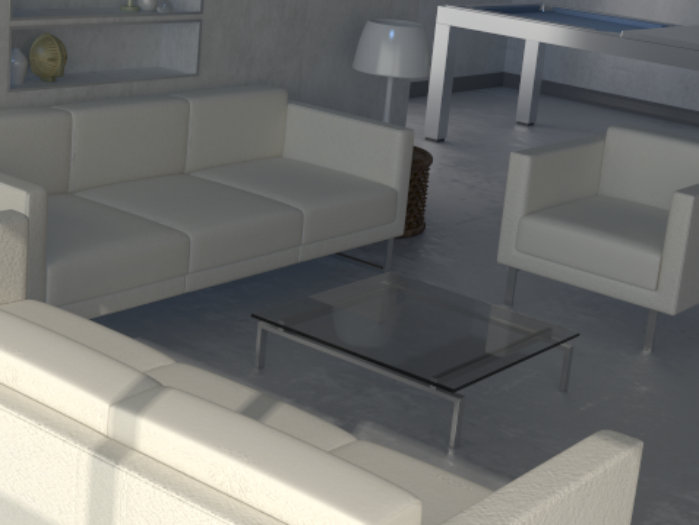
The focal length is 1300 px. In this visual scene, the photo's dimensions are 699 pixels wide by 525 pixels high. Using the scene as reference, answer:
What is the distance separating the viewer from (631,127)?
5.22 meters

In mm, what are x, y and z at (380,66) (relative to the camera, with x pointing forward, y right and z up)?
(5548, 136, 844)

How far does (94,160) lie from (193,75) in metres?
0.78

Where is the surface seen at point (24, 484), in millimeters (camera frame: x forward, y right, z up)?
(2308, -569, -388)

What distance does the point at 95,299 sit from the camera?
3998 mm

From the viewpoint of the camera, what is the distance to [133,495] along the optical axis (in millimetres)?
2124

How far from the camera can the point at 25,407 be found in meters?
2.32

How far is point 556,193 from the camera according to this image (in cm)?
504

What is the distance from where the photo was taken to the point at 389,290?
443 cm

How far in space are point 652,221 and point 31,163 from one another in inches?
90.0

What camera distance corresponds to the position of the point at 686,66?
6.76 meters

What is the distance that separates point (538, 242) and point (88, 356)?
8.89ft

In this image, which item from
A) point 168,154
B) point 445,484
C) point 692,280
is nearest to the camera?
point 445,484

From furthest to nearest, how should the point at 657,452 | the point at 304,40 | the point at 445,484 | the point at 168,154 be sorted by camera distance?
1. the point at 304,40
2. the point at 168,154
3. the point at 657,452
4. the point at 445,484

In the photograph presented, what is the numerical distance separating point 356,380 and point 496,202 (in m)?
2.62

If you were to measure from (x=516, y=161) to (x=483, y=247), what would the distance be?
3.10ft

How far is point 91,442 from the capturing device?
221 centimetres

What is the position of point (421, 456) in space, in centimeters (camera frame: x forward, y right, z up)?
(364, 20, -54)

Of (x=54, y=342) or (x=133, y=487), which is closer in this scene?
(x=133, y=487)

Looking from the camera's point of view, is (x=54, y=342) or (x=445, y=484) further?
(x=445, y=484)

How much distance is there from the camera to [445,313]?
425 centimetres

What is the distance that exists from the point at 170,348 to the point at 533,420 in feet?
3.91

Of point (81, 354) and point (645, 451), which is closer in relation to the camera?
point (81, 354)
